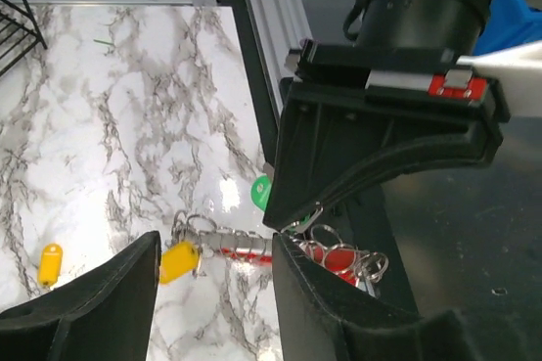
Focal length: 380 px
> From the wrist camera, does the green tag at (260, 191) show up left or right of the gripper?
right
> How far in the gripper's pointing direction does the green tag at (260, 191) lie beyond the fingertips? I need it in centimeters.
8.1 cm
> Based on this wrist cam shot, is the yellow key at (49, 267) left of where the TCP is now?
yes
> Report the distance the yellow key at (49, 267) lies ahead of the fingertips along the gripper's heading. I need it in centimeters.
12.9 cm
